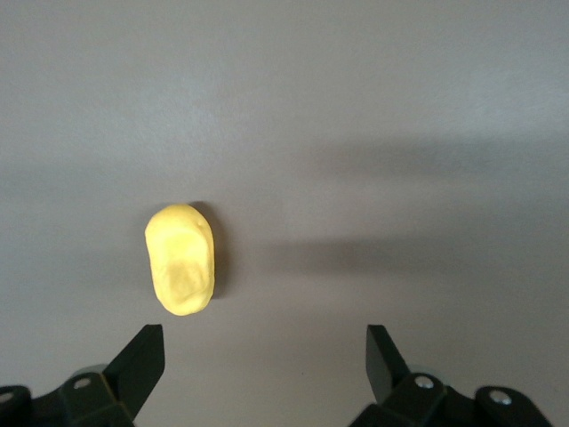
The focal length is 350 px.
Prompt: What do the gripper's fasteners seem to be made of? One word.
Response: Metal

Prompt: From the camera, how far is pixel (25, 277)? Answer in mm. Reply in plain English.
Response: Along the camera's viewing axis, pixel (25, 277) is 323 mm out.

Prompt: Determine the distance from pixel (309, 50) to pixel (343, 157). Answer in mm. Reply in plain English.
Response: Pixel (309, 50) and pixel (343, 157) are 88 mm apart.

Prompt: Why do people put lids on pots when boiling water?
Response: A lid traps heat, so the water boils sooner and uses less energy.

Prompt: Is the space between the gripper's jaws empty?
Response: Yes, nothing is held between the jaws.

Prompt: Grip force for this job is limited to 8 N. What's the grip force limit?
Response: 8 N

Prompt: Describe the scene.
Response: A smooth, yellow, rounded lump lies on a plain grey surface, left of centre. Two black gripper jaws reach in from the bottom corners, and soft shadows fall across the right side.

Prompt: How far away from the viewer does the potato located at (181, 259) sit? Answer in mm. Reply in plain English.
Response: From the lens, the potato located at (181, 259) is about 263 mm away.

